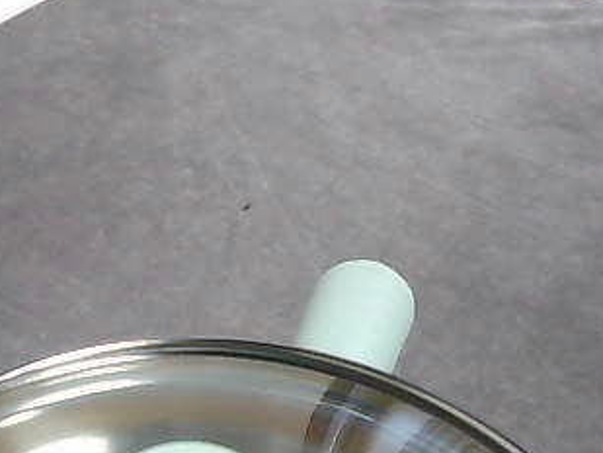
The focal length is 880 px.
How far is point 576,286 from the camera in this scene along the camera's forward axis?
45.9 cm

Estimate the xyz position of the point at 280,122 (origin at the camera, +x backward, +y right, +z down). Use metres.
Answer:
(-0.572, -0.014, -0.066)

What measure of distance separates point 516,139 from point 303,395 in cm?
40.7

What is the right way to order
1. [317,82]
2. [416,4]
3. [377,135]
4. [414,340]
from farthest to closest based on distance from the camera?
[416,4], [317,82], [377,135], [414,340]

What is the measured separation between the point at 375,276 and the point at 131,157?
30.0 centimetres

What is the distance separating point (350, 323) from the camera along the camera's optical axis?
0.249 metres

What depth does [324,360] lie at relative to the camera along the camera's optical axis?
0.630ft

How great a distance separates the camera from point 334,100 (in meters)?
0.596

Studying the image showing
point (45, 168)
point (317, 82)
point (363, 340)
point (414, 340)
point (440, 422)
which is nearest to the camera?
point (440, 422)

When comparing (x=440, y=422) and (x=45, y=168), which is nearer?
(x=440, y=422)

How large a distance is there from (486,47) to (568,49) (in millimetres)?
55

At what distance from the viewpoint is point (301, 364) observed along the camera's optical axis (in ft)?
0.629

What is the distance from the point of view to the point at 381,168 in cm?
53.6

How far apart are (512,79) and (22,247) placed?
1.131 ft

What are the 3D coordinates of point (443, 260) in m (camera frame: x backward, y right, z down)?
(-0.471, 0.073, 0.018)

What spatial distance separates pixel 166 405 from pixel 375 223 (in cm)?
32.0

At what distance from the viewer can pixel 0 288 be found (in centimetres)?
43.6

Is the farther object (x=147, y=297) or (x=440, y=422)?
(x=147, y=297)

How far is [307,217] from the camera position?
0.495 meters

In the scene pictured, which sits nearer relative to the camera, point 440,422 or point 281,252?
point 440,422

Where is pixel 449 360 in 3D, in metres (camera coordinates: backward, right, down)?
(-0.414, 0.067, 0.062)

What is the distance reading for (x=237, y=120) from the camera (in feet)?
1.877

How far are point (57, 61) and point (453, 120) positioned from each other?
0.274 metres
